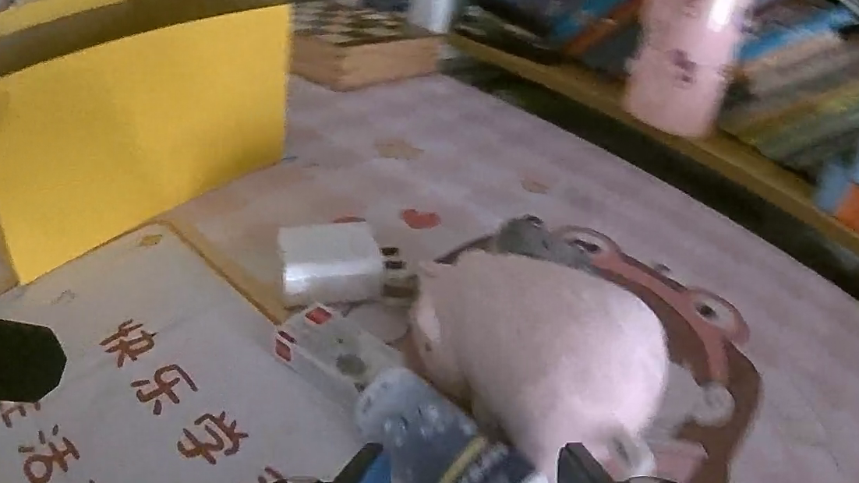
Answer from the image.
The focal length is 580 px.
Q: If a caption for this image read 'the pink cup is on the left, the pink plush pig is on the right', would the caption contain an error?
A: Yes.
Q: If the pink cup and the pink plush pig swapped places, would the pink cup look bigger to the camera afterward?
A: Yes.
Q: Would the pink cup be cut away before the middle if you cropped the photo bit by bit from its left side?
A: No.
